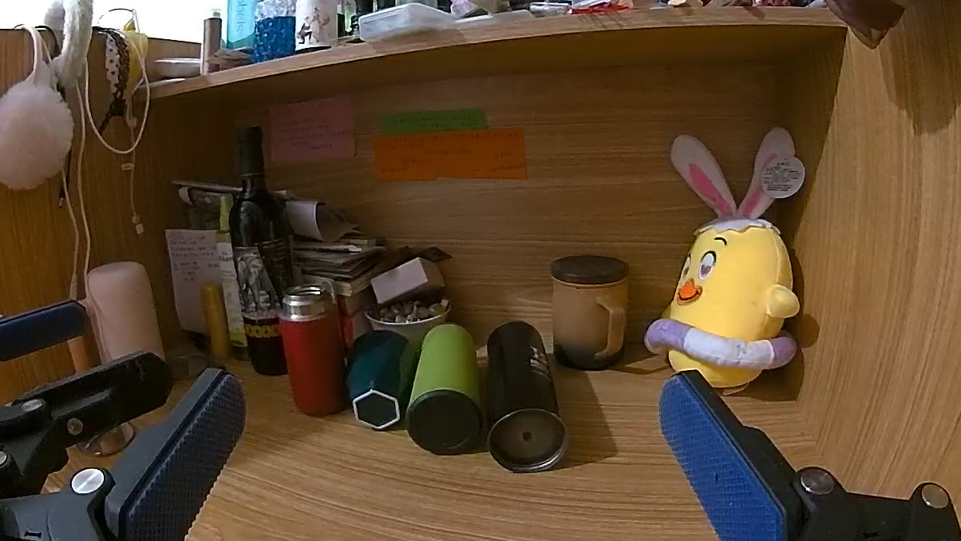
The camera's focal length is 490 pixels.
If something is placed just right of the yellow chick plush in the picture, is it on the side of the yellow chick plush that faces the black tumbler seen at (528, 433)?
no

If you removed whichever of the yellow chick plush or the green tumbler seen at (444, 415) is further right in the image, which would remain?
the green tumbler

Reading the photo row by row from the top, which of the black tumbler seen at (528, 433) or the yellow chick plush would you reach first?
the yellow chick plush

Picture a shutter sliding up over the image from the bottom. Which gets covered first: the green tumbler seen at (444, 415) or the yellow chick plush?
the green tumbler

